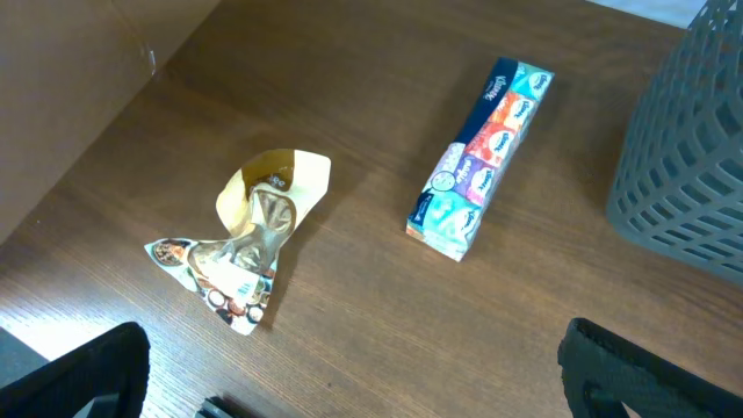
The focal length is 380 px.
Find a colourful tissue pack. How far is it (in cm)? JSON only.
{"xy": [445, 218], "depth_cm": 39.9}
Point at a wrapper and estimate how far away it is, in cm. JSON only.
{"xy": [223, 268], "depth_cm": 40.7}
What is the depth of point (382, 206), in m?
0.474
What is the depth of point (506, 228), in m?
0.456
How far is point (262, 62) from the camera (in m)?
0.573
